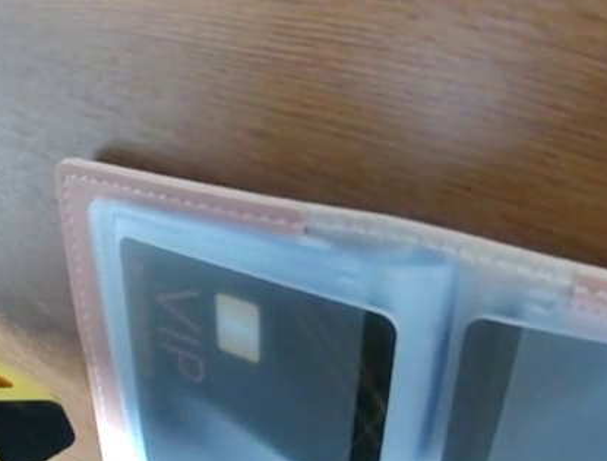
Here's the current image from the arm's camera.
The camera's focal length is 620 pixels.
Compute the depth of pixel column 189, row 237 in camera coordinates. Answer in centimetres. Leave out the unit. -> 10.8
Compute the depth of pixel column 48, row 44 in camera coordinates. Answer in centimetres. Leave out the unit. -> 11.8
Compute the depth of pixel column 95, row 444 in camera coordinates. Answer in centimetres. Leave out the unit. -> 15.9
